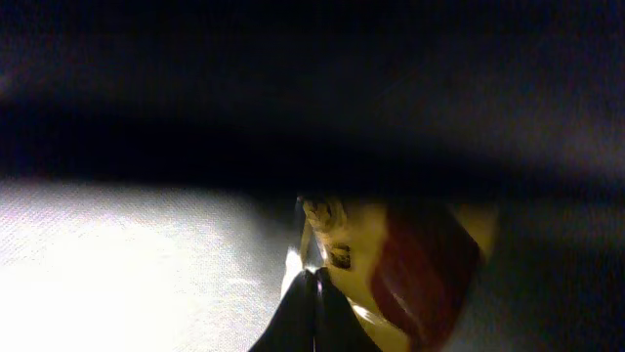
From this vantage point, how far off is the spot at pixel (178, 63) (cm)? Approx. 8.1 centimeters.
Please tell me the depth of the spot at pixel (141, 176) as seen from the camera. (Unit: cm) Approx. 9.0 centimeters.
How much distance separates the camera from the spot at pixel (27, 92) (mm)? Approx. 80 millimeters.
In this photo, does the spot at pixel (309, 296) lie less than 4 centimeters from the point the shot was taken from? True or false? False.
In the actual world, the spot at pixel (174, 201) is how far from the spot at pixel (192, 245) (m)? Approx. 0.015 meters.
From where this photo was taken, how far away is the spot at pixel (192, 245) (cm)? Approx. 9.8 centimeters.
